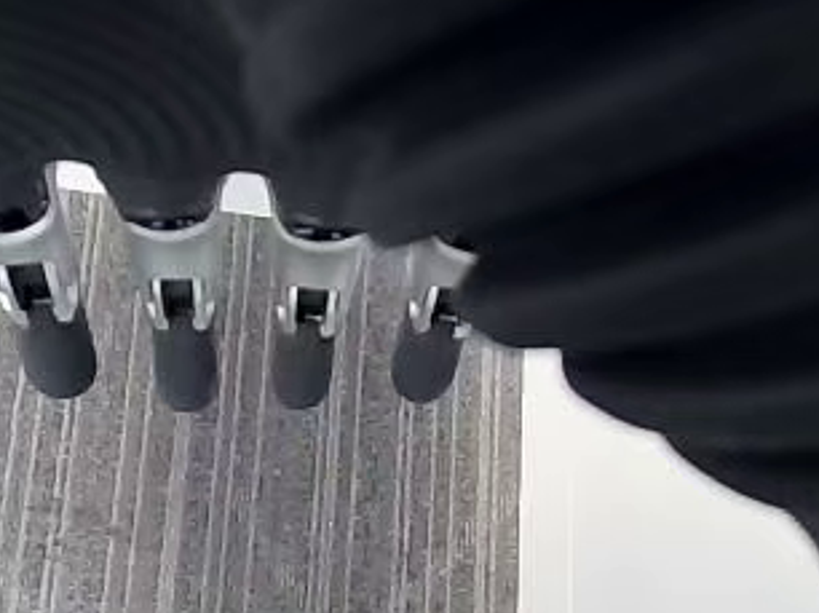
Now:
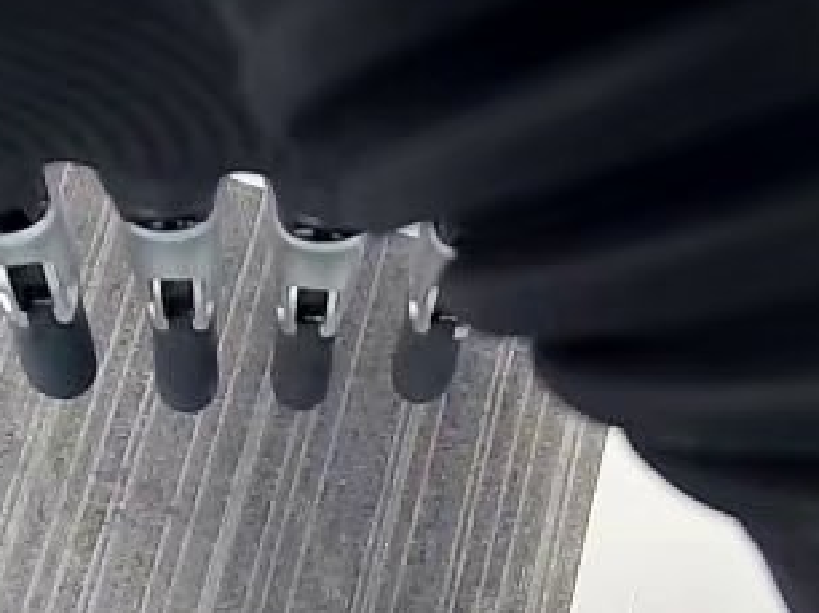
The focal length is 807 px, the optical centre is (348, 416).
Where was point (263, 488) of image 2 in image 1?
[199, 492]
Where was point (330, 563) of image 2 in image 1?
[278, 553]
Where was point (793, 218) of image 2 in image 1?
on the gripper
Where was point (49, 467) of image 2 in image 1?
out of view
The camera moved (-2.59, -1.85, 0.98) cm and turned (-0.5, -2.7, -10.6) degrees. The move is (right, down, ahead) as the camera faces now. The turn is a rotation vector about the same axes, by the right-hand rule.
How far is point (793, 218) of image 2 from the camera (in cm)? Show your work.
In image 1: it moves with the camera, so can't triangulate
Estimated depth ≈ 5.7 cm
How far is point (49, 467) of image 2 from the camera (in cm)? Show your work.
In image 1: out of view, so can't triangulate
Estimated depth ≈ 54.1 cm
